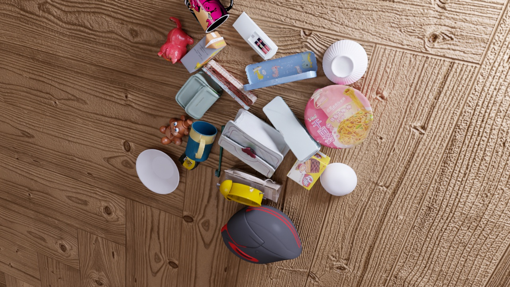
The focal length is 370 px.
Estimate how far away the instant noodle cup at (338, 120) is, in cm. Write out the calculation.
Opposite edges: (304, 116), (373, 116)
Actual size ≈ 18.8 cm
Size in pixels = 373 - 304 = 69 px
Distance = focal length · actual size / size in pixels = 370 · 18.8 / 69 = 100.8 cm
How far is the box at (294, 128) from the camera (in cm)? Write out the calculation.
Opposite edges: (268, 102), (311, 156)
Actual size ≈ 19.8 cm
Size in pixels = √((311 - 268)² + (156 - 102)²) = 69 px
Distance = focal length · actual size / size in pixels = 370 · 19.8 / 69 = 106.2 cm
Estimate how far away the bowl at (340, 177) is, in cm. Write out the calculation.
Opposite edges: (319, 179), (357, 179)
Actual size ≈ 11.2 cm
Size in pixels = 357 - 319 = 38 px
Distance = focal length · actual size / size in pixels = 370 · 11.2 / 38 = 109.1 cm
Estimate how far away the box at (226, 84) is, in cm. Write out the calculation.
Opposite edges: (207, 63), (252, 104)
Actual size ≈ 18.2 cm
Size in pixels = √((252 - 207)² + (104 - 63)²) = 61 px
Distance = focal length · actual size / size in pixels = 370 · 18.2 / 61 = 110.4 cm
